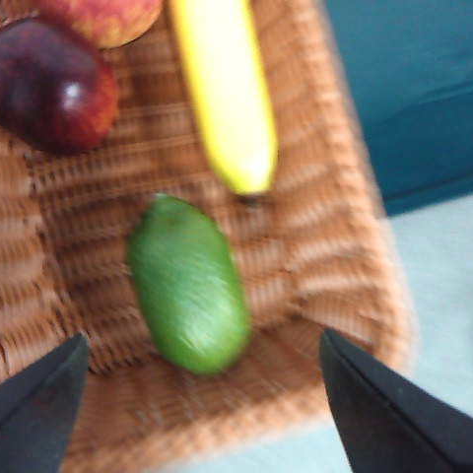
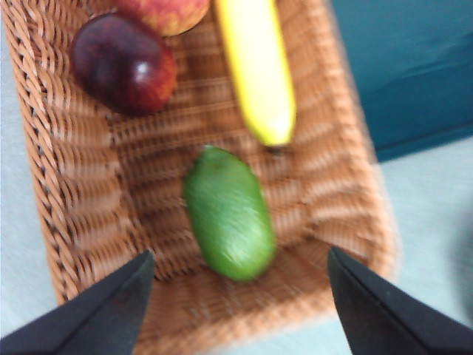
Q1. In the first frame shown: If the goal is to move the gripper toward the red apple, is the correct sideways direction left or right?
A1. left

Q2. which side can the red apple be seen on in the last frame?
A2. left

